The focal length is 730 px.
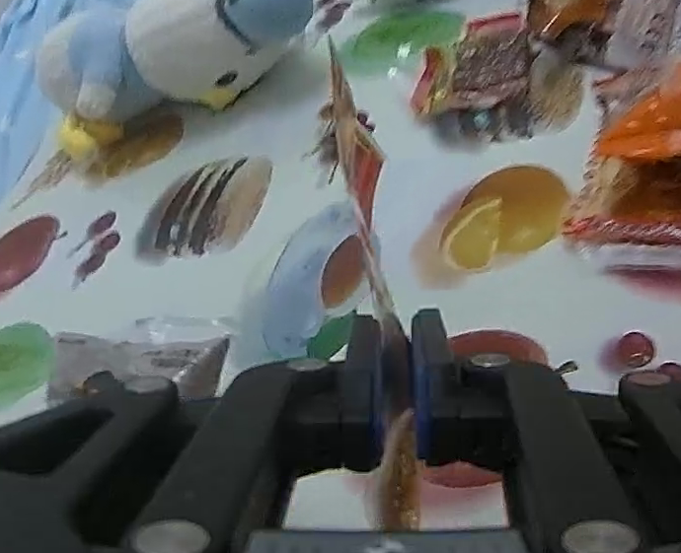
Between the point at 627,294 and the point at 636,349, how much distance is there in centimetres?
3.2

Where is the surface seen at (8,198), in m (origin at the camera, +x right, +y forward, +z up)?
(-0.312, 0.637, 0.063)

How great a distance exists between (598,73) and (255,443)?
427mm

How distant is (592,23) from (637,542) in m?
0.444

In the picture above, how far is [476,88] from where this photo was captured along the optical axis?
18.38 inches

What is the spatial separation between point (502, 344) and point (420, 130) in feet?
0.602

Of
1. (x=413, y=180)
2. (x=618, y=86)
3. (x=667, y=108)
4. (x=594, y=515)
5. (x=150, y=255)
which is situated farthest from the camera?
(x=150, y=255)

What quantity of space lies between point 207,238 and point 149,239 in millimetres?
52

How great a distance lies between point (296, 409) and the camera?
0.320 ft

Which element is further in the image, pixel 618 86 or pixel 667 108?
pixel 618 86

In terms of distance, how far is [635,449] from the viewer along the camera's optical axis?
8.4 centimetres

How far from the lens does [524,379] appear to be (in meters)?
0.097

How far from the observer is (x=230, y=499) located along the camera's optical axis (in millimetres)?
69

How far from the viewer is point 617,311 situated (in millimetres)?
332

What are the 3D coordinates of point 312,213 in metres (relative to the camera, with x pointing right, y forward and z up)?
(-0.018, 0.462, 0.040)

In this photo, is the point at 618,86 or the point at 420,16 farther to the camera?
the point at 420,16

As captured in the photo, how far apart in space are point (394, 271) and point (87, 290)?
227mm

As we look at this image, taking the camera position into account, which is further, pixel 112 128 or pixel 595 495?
pixel 112 128

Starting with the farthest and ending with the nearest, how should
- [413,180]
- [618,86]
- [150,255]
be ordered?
[150,255]
[413,180]
[618,86]

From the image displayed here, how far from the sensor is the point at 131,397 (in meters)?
0.094

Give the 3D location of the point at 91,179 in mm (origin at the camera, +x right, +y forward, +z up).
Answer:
(-213, 597, 77)

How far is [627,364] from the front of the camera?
12.29 inches

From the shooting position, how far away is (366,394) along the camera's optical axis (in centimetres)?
10.3
